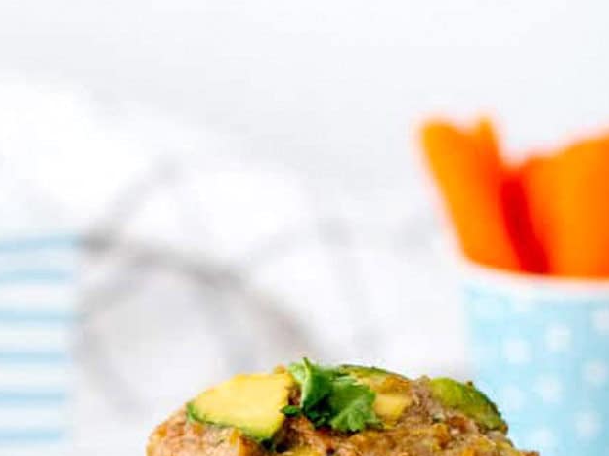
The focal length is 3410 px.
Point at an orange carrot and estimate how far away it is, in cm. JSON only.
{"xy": [591, 205], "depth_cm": 81.3}
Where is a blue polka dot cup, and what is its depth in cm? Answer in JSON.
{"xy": [598, 388], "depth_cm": 82.7}
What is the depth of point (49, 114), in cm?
101.9
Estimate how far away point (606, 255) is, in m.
0.823
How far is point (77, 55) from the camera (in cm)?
108.6
